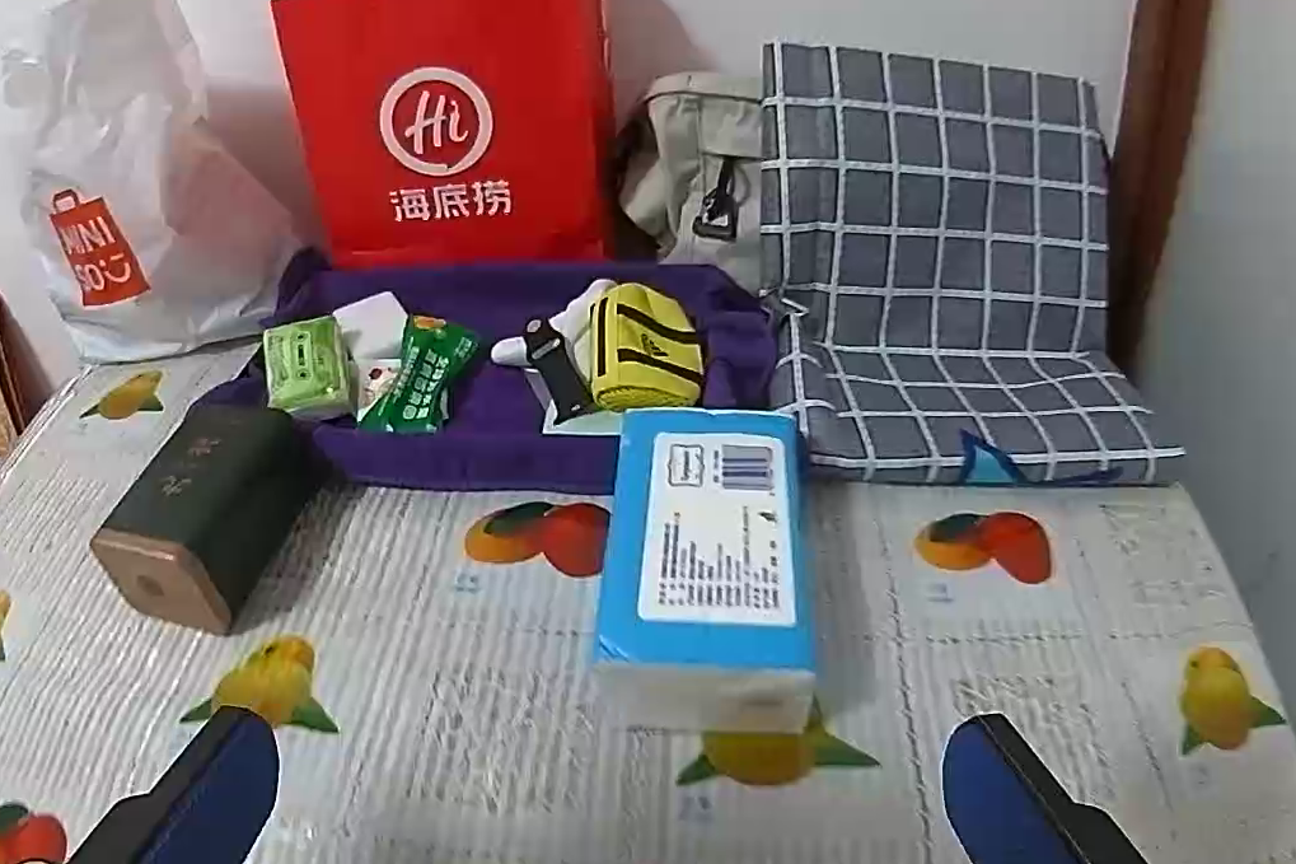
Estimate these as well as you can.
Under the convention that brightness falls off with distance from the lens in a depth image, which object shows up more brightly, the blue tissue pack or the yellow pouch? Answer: the blue tissue pack
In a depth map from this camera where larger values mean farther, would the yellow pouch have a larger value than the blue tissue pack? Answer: yes
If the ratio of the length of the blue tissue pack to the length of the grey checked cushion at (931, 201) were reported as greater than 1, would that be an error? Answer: yes
